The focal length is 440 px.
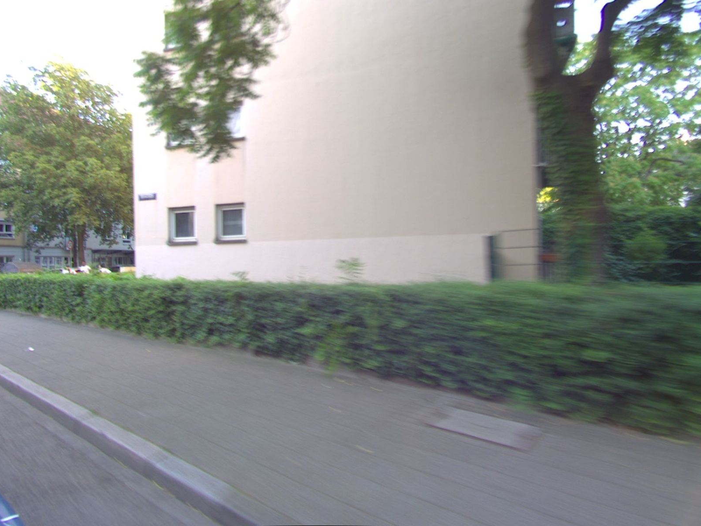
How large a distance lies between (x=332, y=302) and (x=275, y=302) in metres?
1.03

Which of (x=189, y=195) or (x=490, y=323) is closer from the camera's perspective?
(x=490, y=323)

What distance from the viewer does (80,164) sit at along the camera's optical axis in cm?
2258

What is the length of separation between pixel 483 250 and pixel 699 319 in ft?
22.6

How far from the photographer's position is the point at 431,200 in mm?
10521

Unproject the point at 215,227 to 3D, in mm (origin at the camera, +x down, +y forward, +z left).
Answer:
(-979, 12058, 3801)

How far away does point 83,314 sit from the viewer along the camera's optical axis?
1050 cm

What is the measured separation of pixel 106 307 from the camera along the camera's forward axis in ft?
30.8

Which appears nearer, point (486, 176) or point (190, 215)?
point (486, 176)

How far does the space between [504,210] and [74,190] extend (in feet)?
69.5

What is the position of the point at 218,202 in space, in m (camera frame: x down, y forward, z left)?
(-1.66, 12.04, 3.72)

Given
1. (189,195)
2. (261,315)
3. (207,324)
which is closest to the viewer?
(261,315)

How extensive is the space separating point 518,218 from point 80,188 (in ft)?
72.7

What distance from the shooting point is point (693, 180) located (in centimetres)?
1407

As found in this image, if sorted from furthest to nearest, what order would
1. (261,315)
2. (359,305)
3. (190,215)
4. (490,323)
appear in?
(190,215)
(261,315)
(359,305)
(490,323)

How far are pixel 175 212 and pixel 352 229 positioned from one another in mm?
5482

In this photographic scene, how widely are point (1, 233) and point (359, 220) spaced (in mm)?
42240

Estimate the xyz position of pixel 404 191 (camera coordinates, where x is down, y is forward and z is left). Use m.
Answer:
(-1.68, 10.68, -1.28)

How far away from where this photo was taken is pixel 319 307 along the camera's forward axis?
5.66 m

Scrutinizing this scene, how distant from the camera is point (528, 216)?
10007mm

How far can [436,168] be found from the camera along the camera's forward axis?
10502 mm

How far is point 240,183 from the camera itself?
466 inches

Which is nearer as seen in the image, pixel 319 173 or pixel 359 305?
pixel 359 305
